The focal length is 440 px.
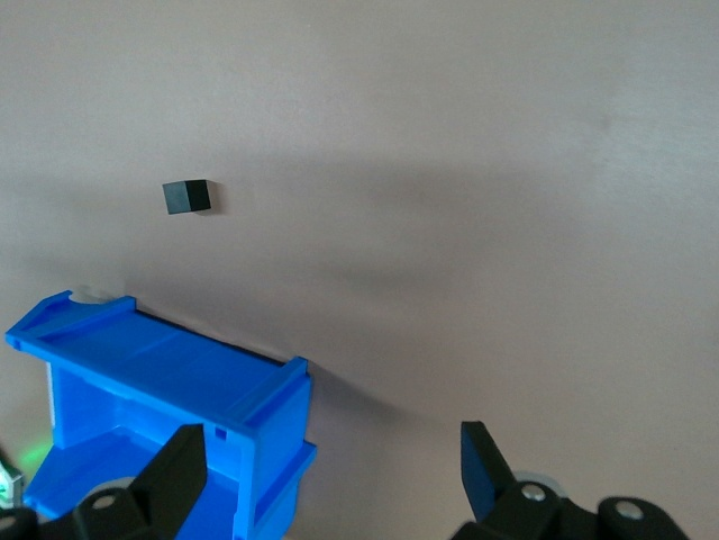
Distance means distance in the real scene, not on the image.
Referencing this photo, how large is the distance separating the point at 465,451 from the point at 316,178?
1.196 feet

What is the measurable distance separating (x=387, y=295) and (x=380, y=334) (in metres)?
0.05

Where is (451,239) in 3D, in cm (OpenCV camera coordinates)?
(8.6, -3.2, 42.1)

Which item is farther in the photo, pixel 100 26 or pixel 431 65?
pixel 100 26

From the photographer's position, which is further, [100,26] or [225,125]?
[100,26]

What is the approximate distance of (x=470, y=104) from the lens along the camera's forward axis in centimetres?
38.6

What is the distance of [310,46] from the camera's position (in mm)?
428

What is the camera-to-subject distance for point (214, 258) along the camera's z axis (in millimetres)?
538

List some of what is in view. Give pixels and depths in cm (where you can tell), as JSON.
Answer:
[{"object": "black cube", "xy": [187, 196], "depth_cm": 47.7}, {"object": "bin", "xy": [169, 417]}]

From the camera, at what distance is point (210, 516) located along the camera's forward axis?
21.77 inches

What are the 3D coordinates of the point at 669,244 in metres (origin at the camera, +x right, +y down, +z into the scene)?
(0.252, -0.022, 0.354)

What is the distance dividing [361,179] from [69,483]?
0.55 meters

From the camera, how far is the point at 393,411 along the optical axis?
1.616ft

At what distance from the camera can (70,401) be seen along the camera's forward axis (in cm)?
57.7

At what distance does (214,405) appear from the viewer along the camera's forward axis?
0.42 metres

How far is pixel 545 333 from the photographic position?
40.9 centimetres

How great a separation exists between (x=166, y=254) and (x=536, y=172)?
0.45m
